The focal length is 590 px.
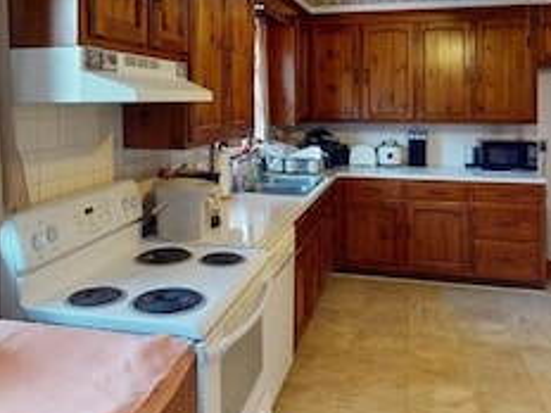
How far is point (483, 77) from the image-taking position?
15.6 ft

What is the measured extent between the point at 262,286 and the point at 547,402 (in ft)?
5.36

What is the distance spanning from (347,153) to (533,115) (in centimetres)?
153

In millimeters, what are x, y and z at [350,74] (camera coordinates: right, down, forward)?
(645, -1154, 5044)

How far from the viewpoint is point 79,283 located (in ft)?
6.44

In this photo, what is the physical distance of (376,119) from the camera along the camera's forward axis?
5064mm

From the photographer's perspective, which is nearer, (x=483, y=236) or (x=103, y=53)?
(x=103, y=53)

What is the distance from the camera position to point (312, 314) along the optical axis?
150 inches

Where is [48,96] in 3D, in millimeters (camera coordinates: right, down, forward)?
(-675, -333, 1722)

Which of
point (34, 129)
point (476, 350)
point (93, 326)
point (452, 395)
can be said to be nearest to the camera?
point (93, 326)

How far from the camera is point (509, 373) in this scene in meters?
3.19

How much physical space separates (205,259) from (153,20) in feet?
3.01

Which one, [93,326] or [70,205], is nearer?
[93,326]

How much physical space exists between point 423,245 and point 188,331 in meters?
3.44

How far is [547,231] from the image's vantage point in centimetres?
494

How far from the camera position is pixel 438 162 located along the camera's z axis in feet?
17.3

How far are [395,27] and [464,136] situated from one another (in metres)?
1.14

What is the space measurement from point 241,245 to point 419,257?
2672 millimetres

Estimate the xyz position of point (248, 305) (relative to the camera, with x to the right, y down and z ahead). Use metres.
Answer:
(-0.09, 0.32, 2.00)

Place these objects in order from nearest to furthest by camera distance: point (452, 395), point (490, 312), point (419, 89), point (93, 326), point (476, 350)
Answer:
point (93, 326) → point (452, 395) → point (476, 350) → point (490, 312) → point (419, 89)

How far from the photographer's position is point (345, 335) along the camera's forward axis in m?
3.69

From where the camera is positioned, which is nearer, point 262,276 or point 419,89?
point 262,276

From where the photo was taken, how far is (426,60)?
192 inches
